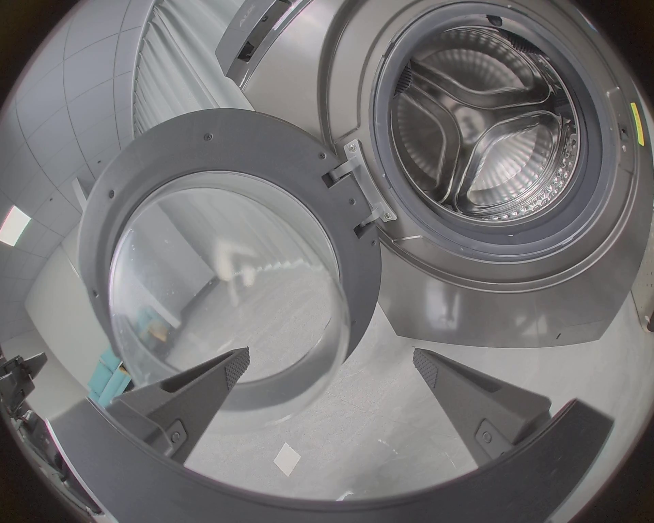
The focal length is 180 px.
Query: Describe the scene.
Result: A wide-angle view shows a silver front-loading washing machine with its round glass door swung open and an empty metal drum. Two dark gripper fingers reach in from the bottom edge over a pale floor. A whitish curtain, a tiled ceiling and a teal object are visible on the left.
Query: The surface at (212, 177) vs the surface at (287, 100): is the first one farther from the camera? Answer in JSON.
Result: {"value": false}
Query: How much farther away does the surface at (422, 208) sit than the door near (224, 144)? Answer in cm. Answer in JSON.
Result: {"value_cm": 7.1}
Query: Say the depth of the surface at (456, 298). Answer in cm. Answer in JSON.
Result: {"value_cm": 28.2}
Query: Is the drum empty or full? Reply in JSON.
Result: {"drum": "empty"}
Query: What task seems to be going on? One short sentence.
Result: A gripper seems to be working at a front-loading washing machine, perhaps to load or unload it or move its door.
